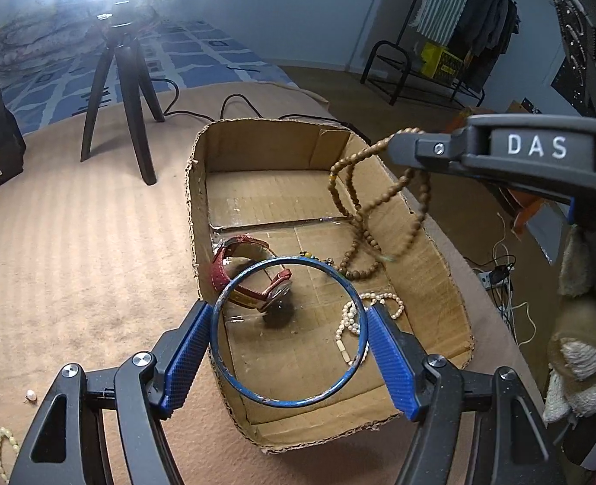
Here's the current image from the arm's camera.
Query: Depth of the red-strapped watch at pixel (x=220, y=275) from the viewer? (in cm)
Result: 16.5 centimeters
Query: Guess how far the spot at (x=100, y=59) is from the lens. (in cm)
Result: 16.8 centimeters
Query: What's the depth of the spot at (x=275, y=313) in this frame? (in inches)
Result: 7.7 inches
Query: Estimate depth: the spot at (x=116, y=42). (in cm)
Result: 15.7 centimeters
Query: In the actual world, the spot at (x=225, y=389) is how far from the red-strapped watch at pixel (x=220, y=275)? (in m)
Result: 0.073 meters
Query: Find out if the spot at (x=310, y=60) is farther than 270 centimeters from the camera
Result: no
